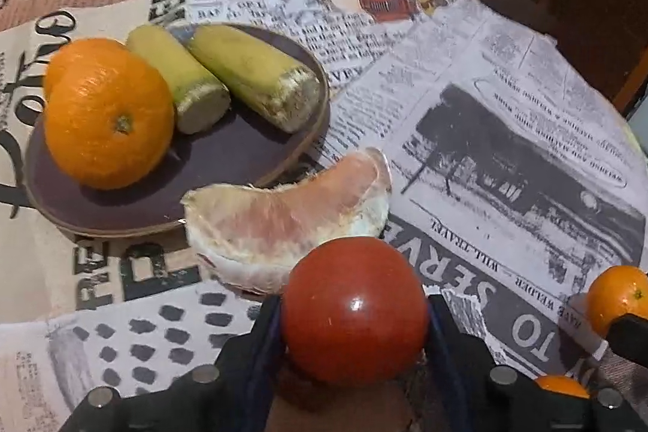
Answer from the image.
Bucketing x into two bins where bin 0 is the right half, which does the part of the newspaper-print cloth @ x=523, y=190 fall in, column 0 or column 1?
column 0

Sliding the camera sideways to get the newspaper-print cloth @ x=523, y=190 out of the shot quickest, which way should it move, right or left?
left

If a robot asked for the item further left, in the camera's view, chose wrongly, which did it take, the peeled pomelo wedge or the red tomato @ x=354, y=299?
the red tomato

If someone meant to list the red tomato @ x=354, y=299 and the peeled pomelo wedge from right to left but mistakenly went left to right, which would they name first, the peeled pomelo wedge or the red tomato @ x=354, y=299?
the peeled pomelo wedge

